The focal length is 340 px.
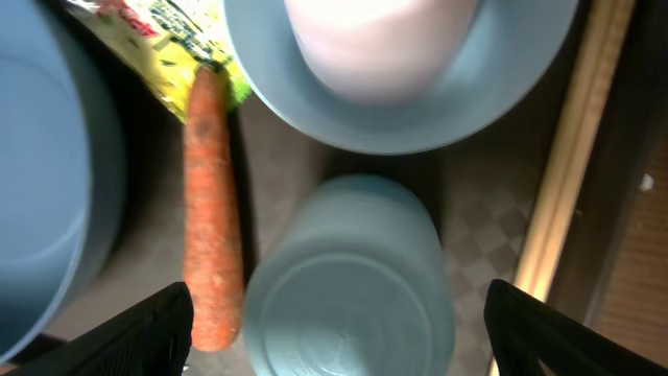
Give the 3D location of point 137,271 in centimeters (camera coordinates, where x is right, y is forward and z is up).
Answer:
(-10.8, 18.7, -4.7)

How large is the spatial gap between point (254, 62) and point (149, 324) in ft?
0.297

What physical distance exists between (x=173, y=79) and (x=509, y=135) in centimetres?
16.2

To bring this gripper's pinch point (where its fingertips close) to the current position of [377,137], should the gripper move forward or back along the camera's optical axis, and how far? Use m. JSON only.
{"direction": "forward", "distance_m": 0.033}

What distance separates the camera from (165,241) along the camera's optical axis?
18.3cm

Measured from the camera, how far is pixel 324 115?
0.133 meters

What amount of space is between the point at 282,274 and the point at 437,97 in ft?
0.297

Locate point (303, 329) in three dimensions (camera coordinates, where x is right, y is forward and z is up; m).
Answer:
(-0.007, 0.085, -0.036)

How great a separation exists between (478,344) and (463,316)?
0.050 ft

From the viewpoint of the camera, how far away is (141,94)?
0.586 feet

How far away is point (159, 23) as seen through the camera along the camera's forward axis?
15.7 centimetres

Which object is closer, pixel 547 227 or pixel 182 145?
pixel 547 227

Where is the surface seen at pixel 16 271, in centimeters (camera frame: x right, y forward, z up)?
(-18.2, 19.4, -4.9)

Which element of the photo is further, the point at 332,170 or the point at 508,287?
the point at 332,170

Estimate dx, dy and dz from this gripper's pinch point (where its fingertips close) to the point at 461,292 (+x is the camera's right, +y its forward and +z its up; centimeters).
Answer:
(6.4, 6.9, -1.7)

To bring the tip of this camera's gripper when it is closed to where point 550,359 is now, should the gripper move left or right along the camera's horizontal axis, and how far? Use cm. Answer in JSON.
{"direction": "right", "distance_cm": 4.5}

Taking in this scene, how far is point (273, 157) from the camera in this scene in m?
0.172

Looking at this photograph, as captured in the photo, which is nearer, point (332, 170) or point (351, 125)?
point (351, 125)

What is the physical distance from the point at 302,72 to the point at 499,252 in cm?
12.3

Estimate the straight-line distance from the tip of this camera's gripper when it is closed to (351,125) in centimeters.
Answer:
7.0

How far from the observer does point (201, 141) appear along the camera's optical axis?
0.507 ft

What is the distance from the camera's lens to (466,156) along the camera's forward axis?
16.0 centimetres

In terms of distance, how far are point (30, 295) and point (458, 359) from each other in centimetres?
23.3

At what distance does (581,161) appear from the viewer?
0.477 ft

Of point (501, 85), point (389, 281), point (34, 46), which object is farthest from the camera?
point (34, 46)

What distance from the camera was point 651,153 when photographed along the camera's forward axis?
5.96 inches

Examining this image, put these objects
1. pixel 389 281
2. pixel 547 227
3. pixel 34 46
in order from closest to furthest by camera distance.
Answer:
pixel 389 281, pixel 547 227, pixel 34 46
